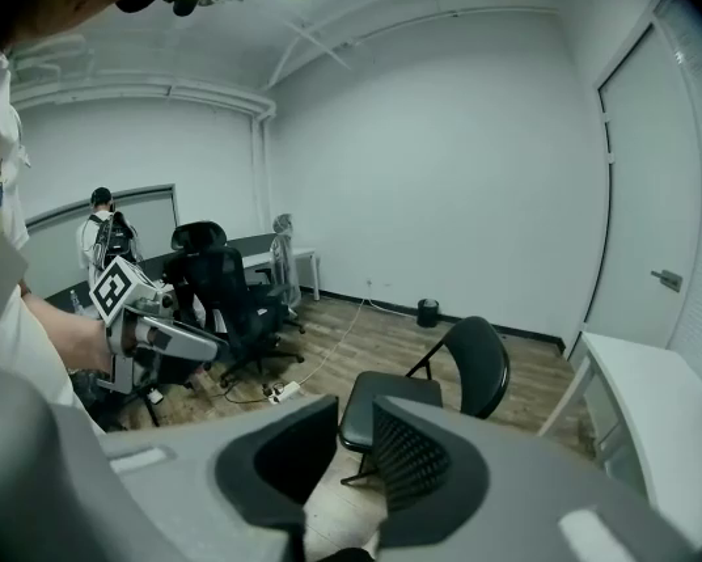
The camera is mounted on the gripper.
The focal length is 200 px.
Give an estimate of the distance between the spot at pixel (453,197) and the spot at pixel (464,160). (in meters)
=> 0.352 m
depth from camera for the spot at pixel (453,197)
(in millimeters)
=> 1663 mm
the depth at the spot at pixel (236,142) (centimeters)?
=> 219.3 cm
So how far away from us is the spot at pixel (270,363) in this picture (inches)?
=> 60.1 in
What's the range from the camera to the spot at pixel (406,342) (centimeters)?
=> 172.9 cm
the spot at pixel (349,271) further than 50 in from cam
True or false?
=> true
